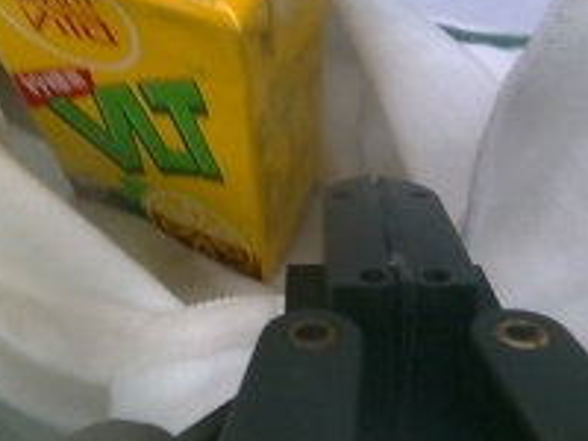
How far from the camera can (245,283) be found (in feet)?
0.612

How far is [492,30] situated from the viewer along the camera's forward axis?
0.276m

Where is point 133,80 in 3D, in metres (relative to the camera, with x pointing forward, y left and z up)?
(0.129, 0.032, 0.028)

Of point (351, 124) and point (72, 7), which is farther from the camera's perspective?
point (351, 124)

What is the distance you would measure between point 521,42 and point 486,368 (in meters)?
0.237

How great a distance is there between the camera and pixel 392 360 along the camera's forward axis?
80 mm

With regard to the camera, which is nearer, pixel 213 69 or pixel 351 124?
pixel 213 69

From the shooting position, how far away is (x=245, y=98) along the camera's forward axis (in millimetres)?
121

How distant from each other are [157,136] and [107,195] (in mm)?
46

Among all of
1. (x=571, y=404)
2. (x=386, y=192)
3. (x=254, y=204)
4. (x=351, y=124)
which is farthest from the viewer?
(x=351, y=124)

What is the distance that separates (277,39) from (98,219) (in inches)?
3.63

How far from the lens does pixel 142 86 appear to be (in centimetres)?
13.0

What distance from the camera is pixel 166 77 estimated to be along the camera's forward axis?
0.124m

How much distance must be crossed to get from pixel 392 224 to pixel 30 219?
10.3 centimetres

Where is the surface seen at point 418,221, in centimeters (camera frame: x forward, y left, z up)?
(9.1, -1.8, 0.0)

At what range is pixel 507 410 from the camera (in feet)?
0.199

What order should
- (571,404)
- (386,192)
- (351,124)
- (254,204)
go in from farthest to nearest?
1. (351,124)
2. (254,204)
3. (386,192)
4. (571,404)

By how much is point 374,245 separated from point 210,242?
9.9 centimetres

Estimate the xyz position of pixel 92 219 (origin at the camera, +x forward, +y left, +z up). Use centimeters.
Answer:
(18.9, 5.8, 0.1)

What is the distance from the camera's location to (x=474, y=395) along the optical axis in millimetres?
70

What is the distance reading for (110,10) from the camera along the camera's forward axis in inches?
4.43

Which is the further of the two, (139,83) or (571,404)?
(139,83)

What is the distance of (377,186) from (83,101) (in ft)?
0.239
